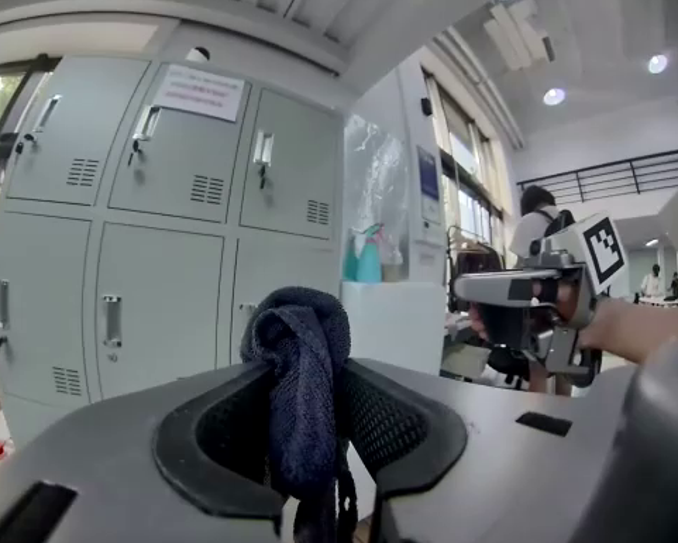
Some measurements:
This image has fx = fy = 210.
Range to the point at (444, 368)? 139.2 cm
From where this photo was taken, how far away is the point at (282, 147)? 51.1 cm
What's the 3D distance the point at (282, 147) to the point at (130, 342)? 60.9 cm
